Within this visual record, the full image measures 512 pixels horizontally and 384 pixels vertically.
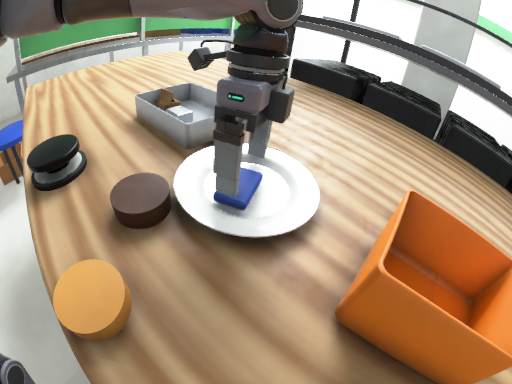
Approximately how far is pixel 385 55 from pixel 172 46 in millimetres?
4249

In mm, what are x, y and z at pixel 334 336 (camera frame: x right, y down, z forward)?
(73, 135, 188)

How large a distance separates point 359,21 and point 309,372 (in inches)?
207.32

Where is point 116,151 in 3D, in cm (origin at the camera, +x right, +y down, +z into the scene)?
(-24.5, -7.1, 37.1)

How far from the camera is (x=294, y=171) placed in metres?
0.36

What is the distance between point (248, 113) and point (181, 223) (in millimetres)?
146

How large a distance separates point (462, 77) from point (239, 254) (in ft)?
2.90

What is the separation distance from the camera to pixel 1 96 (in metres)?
2.03

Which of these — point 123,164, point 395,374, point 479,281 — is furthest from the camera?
point 123,164

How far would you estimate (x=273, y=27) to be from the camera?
7.74 inches

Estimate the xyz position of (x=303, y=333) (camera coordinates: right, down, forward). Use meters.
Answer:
(0.043, 0.128, 0.190)

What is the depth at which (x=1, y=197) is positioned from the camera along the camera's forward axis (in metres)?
1.20

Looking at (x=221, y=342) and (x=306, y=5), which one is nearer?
(x=221, y=342)

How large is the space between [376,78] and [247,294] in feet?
4.48

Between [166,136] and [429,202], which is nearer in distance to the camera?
[429,202]

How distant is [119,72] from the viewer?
2.736 feet

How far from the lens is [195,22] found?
2.54m

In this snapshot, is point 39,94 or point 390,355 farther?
point 39,94

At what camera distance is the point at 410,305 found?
0.14 m

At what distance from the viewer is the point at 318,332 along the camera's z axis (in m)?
0.19

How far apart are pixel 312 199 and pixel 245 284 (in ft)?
0.48

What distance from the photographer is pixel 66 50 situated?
1.82 meters

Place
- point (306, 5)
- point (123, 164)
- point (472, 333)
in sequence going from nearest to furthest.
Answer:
point (472, 333) → point (123, 164) → point (306, 5)
